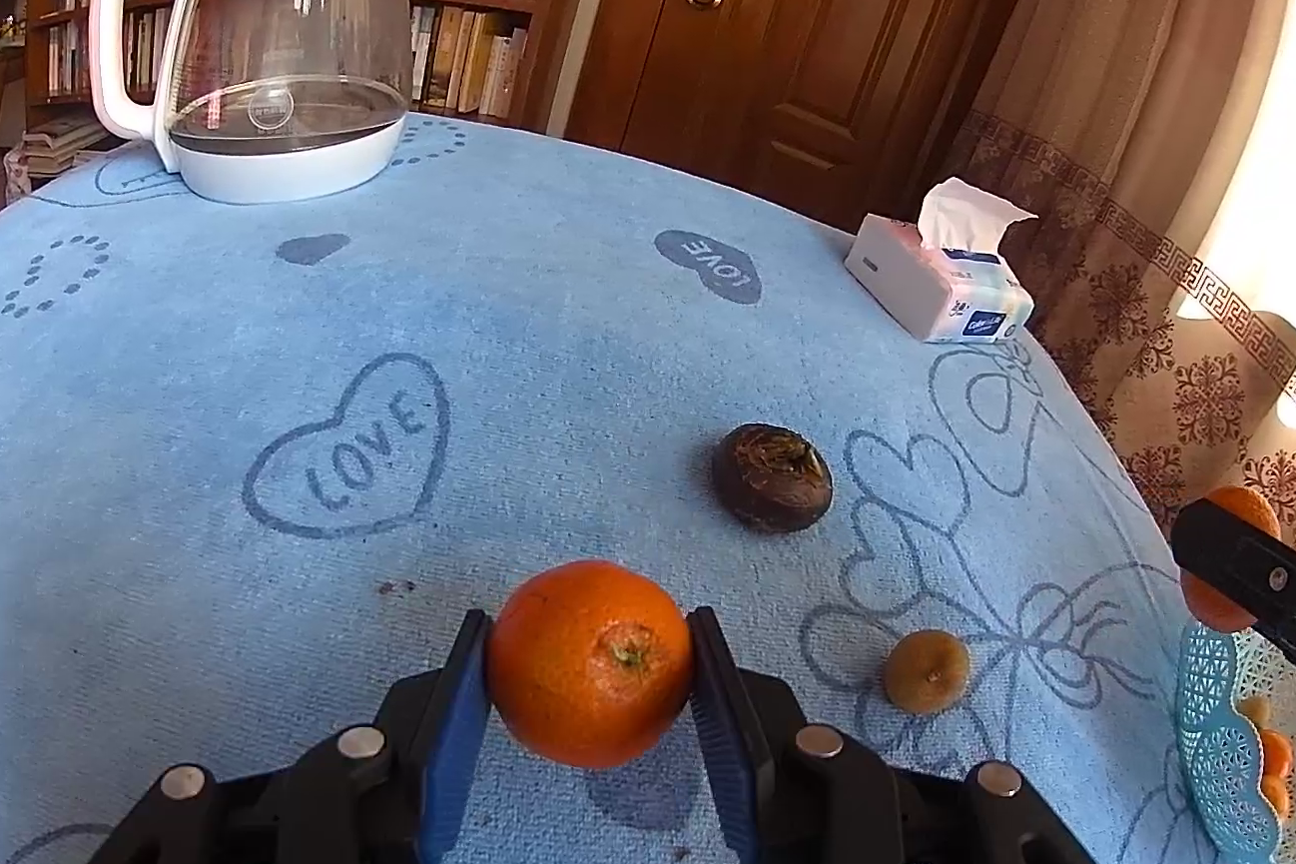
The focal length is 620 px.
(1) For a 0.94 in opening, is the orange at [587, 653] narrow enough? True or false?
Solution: False.
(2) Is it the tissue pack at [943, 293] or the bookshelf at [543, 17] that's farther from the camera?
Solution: The bookshelf.
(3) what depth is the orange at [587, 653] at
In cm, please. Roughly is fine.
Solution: 10 cm.
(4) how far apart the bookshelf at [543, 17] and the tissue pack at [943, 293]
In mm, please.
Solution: 960 mm.
